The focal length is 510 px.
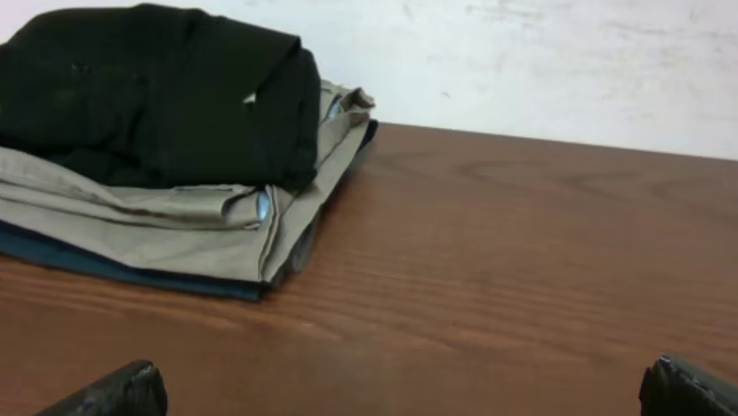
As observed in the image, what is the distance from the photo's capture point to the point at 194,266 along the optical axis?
1.044 ft

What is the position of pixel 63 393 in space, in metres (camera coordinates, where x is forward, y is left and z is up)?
(0.279, 0.161, -0.098)

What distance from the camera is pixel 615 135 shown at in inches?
22.88

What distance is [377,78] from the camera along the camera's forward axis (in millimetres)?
580

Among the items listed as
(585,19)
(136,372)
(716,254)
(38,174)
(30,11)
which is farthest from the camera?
(30,11)

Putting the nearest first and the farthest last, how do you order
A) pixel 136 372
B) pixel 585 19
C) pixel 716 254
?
1. pixel 136 372
2. pixel 716 254
3. pixel 585 19

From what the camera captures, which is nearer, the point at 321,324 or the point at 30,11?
the point at 321,324

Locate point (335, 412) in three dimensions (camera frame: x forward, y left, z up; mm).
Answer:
(276, 18, -110)

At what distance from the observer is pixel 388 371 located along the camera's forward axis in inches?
11.81

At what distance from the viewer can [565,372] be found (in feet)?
1.00

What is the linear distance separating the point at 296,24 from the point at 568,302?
0.40 metres

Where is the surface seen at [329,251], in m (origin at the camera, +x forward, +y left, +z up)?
(0.395, 0.030, -0.033)

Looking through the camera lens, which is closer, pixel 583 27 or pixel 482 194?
pixel 482 194

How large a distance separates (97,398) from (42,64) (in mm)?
362

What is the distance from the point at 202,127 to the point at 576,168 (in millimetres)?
388

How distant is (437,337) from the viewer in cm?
32.5

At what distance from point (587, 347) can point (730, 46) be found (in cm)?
41.2

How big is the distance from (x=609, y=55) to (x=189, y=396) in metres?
0.52

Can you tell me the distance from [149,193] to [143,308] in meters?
0.07

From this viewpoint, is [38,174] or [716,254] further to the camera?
[716,254]

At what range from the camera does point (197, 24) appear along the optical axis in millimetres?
430

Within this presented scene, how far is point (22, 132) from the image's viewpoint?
33.0cm

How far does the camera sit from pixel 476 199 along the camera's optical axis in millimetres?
471
